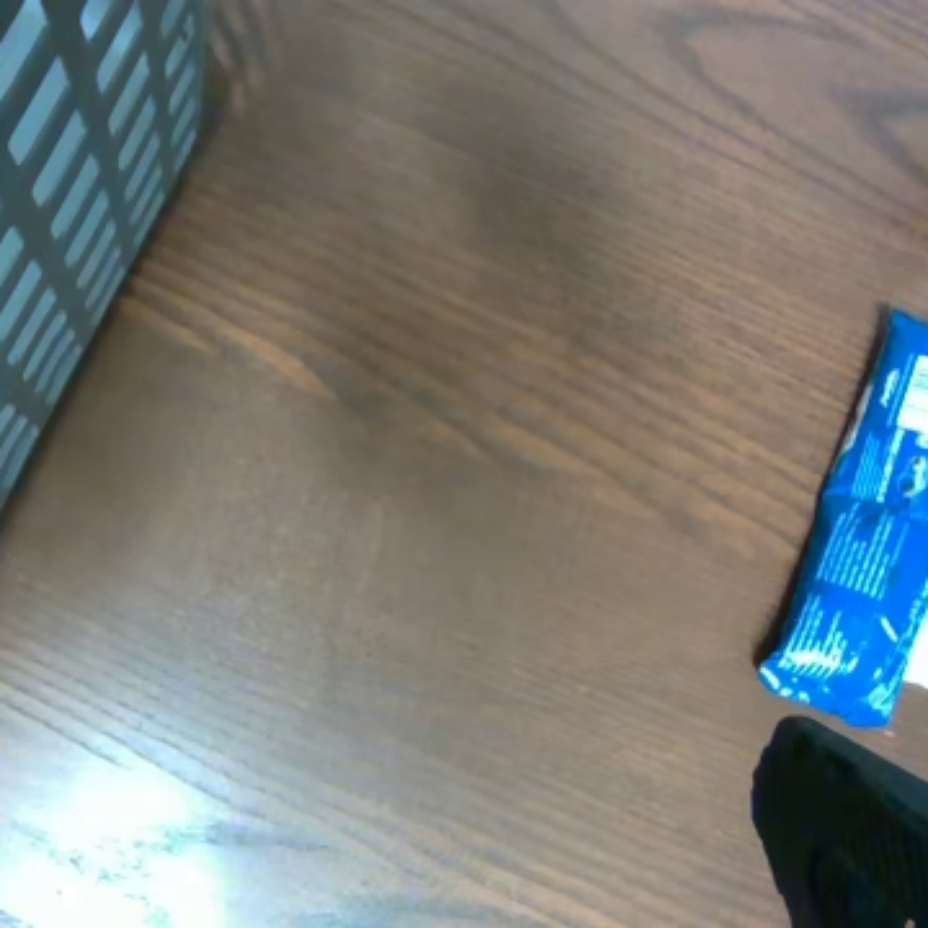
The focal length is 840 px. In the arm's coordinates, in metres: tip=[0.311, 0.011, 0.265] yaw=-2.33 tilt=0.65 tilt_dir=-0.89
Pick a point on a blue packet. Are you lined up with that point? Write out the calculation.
Blue packet: at (831, 668)
Spot straight below the gripper: (285, 662)
Error right in the image ~ 0.237 m
Error up in the image ~ -0.003 m
Image right, in the arm's axes = (cos(yaw), sin(yaw)) = (cos(-2.33), sin(-2.33)) = (-0.688, -0.725)
Image up, in the arm's axes = (-sin(yaw), cos(yaw)) = (0.725, -0.688)
Move = error right * image right + error up * image up = 0.237 * (-0.688, -0.725) + (-0.003) * (0.725, -0.688) = (-0.165, -0.170) m
Goal = tip + move = (0.311, 0.011) + (-0.165, -0.170) = (0.146, -0.159) m
Length of the move = sqrt((-0.165)**2 + (-0.170)**2) = 0.237 m
Lined up (within 0.02 m)? 0.237 >= 0.02, so no
